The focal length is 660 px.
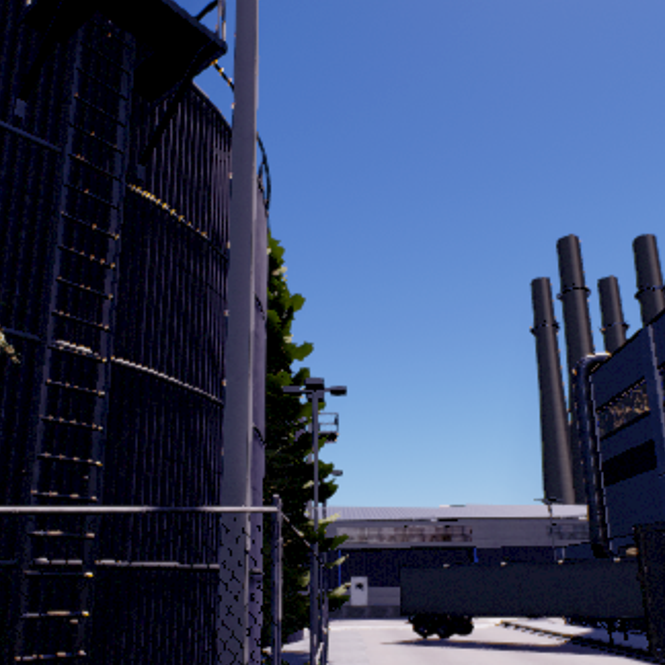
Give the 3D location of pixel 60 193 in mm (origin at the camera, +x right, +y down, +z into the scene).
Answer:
(-3975, -1952, 9932)

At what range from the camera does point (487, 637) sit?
33.3m

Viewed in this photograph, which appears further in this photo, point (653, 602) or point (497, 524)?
point (497, 524)

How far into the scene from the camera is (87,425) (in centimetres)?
918

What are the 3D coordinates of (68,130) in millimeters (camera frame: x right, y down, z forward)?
(-3959, -2949, 10325)

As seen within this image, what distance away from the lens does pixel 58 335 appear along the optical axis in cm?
966

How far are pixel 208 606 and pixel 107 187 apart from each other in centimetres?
727

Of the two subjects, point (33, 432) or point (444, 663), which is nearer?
point (33, 432)

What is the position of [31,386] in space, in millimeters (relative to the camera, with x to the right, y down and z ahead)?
(-4201, 800, 9140)

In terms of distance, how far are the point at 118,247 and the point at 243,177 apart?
5.69 meters

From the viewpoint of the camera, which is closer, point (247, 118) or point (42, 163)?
point (247, 118)

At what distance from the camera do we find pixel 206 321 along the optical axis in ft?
41.2

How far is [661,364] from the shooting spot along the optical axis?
105 feet

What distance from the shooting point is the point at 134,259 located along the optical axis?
441 inches

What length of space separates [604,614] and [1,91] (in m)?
27.6

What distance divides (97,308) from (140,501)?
3071 mm

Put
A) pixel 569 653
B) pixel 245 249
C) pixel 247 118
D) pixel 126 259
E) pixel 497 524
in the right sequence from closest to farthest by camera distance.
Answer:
pixel 245 249
pixel 247 118
pixel 126 259
pixel 569 653
pixel 497 524

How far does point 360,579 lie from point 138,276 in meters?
54.4

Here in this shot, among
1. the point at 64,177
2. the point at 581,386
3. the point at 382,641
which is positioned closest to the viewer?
the point at 64,177

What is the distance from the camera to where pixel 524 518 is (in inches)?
2343

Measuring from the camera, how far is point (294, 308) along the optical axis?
29.1 meters

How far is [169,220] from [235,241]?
24.4 feet

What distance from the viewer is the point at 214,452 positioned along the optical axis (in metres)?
12.1
